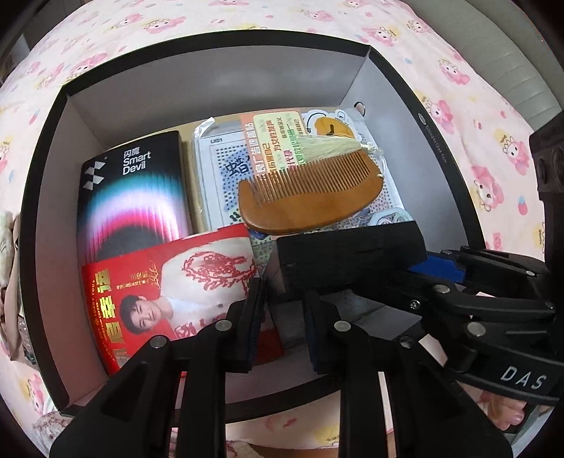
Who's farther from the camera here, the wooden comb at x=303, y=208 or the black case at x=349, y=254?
wooden comb
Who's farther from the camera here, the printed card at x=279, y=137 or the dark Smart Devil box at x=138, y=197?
printed card
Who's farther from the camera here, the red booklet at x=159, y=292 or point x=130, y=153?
point x=130, y=153
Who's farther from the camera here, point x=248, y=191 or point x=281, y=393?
point x=248, y=191
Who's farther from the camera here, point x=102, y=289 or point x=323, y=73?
point x=323, y=73
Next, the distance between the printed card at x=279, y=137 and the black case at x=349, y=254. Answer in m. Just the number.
0.118
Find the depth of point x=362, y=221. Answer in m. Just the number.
0.156
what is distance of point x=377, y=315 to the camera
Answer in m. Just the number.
0.140
